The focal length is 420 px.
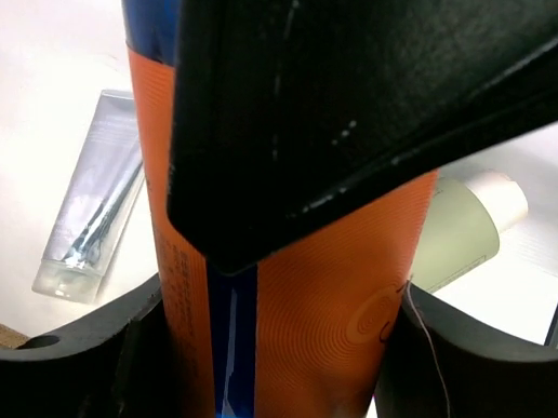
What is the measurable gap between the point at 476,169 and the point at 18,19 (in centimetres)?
48.3

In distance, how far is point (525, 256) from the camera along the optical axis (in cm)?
33.6

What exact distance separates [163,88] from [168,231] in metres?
0.025

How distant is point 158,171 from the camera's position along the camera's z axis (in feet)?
0.224

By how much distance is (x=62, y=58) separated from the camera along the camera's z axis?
429 mm

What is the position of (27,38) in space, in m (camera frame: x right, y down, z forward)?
(-0.262, -0.178, 0.441)

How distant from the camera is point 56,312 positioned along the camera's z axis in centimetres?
36.6

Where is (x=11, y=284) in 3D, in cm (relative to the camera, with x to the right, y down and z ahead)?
(-23.8, 6.8, 37.6)

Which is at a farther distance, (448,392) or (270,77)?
(448,392)

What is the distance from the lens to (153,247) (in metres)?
0.370

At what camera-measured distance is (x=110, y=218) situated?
35.1 centimetres

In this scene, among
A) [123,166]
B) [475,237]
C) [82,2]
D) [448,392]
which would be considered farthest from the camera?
[82,2]

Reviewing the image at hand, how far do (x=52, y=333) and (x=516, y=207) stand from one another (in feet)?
0.978

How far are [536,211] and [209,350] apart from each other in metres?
0.348

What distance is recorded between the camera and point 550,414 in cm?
4.7

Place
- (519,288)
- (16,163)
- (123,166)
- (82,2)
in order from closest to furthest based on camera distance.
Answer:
(519,288)
(123,166)
(16,163)
(82,2)

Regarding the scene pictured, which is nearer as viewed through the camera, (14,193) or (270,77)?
(270,77)

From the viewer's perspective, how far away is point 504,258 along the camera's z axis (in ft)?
1.106

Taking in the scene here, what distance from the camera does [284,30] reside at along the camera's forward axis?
40 mm

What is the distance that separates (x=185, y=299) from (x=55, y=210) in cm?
36.3

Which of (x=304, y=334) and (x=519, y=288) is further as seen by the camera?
(x=519, y=288)

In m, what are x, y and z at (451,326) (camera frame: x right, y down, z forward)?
(0.035, 0.024, 0.083)

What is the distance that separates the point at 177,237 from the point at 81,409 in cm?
2.9
